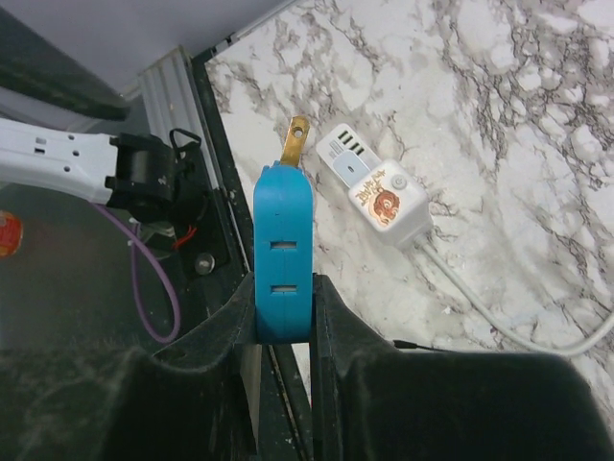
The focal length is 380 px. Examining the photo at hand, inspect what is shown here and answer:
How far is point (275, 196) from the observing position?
0.101m

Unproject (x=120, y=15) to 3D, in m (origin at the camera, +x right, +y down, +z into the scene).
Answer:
(-0.280, -0.321, 0.548)

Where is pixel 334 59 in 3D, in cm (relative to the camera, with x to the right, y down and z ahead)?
(3.3, -23.5, 50.6)

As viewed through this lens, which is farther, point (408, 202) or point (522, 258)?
point (522, 258)

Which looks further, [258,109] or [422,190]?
[258,109]

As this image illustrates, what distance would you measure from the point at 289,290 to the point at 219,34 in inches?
25.52

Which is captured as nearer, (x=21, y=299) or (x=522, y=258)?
(x=522, y=258)

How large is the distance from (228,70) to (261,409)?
480 mm

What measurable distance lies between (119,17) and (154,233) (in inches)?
12.91

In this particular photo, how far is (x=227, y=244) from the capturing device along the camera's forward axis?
0.495m

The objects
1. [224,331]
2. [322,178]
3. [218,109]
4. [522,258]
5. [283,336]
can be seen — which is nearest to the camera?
[224,331]

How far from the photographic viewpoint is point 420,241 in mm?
393

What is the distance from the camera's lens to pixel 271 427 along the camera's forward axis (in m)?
0.424

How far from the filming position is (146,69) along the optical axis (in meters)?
0.643

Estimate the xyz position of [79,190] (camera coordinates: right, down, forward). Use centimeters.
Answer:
(-23.2, -4.3, 37.4)

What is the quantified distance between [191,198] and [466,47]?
385 mm

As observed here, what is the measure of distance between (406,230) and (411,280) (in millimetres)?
72

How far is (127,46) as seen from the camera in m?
0.594

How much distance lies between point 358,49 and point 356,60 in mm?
17

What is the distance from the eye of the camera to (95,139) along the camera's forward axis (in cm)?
37.8

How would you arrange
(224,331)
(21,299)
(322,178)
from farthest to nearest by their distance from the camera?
(21,299) > (322,178) > (224,331)

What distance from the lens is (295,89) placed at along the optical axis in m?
0.519

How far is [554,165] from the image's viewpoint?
37.5 centimetres
